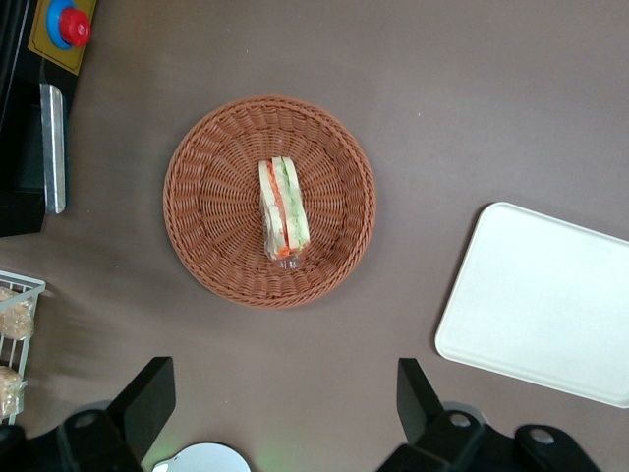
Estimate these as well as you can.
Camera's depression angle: 82°
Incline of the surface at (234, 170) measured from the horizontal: 4°
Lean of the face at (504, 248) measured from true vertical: 90°
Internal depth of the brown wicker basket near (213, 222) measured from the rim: 4.3 centimetres
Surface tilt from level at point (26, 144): 85°
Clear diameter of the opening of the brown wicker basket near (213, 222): 27.4 centimetres
